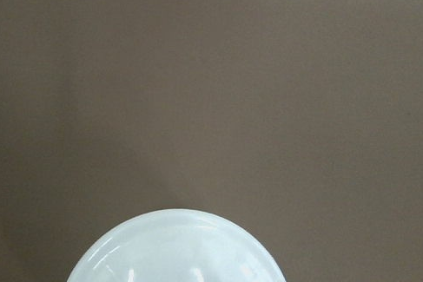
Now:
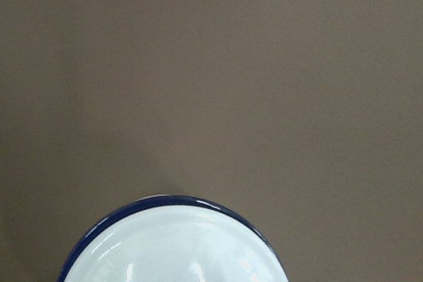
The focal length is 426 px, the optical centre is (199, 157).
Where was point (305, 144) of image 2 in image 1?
[302, 168]
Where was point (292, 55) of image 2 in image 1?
[290, 83]
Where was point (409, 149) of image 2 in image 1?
[402, 175]
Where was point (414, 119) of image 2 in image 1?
[408, 145]
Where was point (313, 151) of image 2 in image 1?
[310, 175]
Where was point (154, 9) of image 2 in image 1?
[159, 36]
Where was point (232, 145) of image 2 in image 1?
[232, 168]
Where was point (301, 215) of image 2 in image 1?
[297, 237]
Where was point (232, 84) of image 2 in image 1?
[232, 110]
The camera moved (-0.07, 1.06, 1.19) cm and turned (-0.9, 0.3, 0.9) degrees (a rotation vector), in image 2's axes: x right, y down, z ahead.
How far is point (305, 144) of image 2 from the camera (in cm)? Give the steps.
In image 1: (302, 168)
Lens distortion: small
Corrected for the turn = (302, 168) rotated by (0.9, -0.3, -0.9) degrees = (300, 160)
Parallax in y = 160 − 144 = 16 px
Pixels from centre = 160 − 157 = 3 px
Depth = (focal length × move down − pixels from centre × move ahead) ÷ parallax = (426 × 1.06 − 3 × 1.19) ÷ 16 = (451.56 − 3.57) ÷ 16 = 447.99 ÷ 16 = 28.0 cm
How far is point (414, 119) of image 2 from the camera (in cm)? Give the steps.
In image 1: (408, 145)
Lens distortion: small
Corrected for the turn = (408, 145) rotated by (0.9, -0.3, -0.9) degrees = (405, 135)
Parallax in y = 135 − 119 = 16 px
Pixels from centre = 135 − 157 = -22 px
Depth = (focal length × move down − pixels from centre × move ahead) ÷ parallax = (426 × 1.06 − (-22) × 1.19) ÷ 16 = (451.56 − (-26.18)) ÷ 16 = 477.74 ÷ 16 = 29.9 cm
